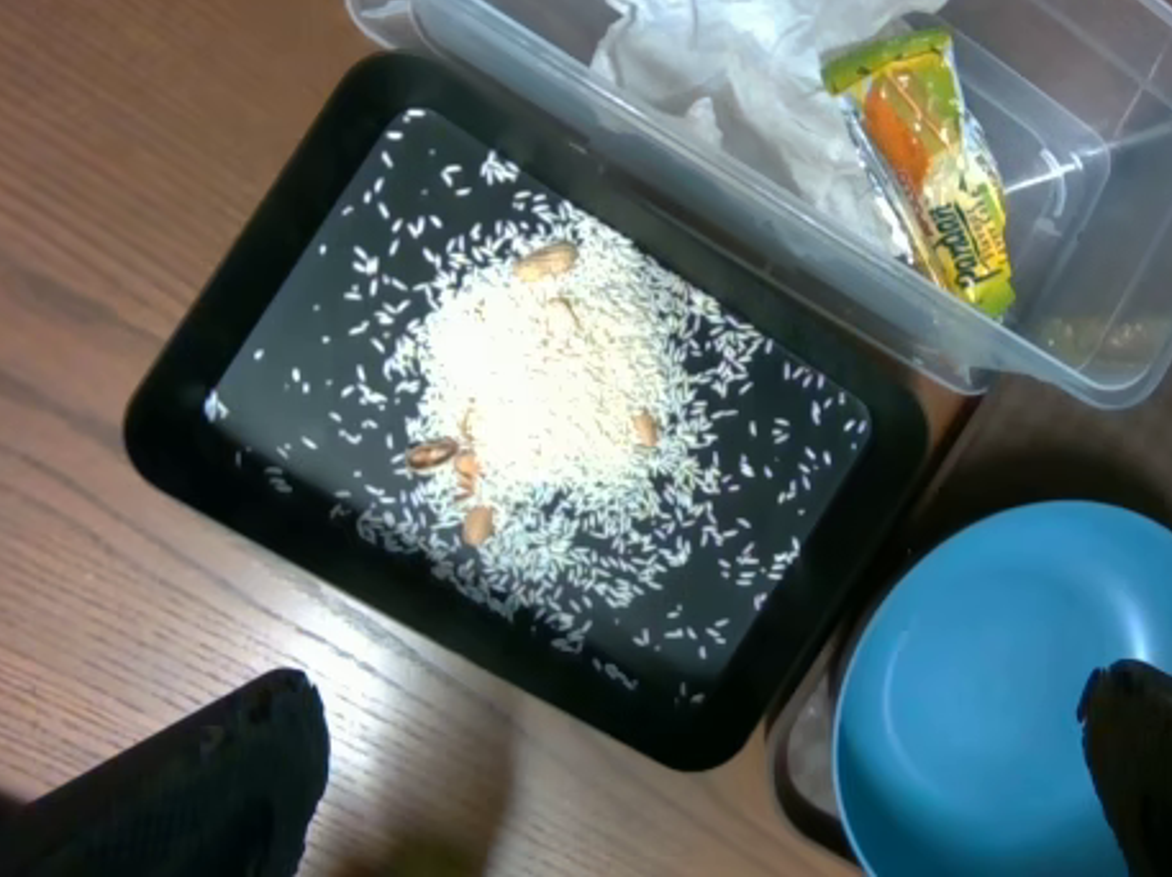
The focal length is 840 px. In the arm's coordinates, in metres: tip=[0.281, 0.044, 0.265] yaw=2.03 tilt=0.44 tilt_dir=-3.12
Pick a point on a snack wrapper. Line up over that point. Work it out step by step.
Snack wrapper: pixel (916, 132)
Where the gripper would land: (570, 458)
Gap right in the picture ≈ 0.138 m
Gap up in the picture ≈ 0.137 m
Picture right, in the arm's axes = (cos(yaw), sin(yaw)) = (cos(2.03), sin(2.03)) = (-0.443, 0.896)
Picture up, in the arm's axes = (-sin(yaw), cos(yaw)) = (-0.896, -0.443)
Move = gap right × picture right + gap up × picture up = 0.138 × (-0.443, 0.896) + 0.137 × (-0.896, -0.443) = (-0.184, 0.063) m
Target = tip + move = (0.281, 0.044) + (-0.184, 0.063) = (0.097, 0.107) m
Length of the move = √((-0.184)² + 0.063²) = 0.194 m
Already lined up (within 0.02 m)? 0.194 ≥ 0.02, so no
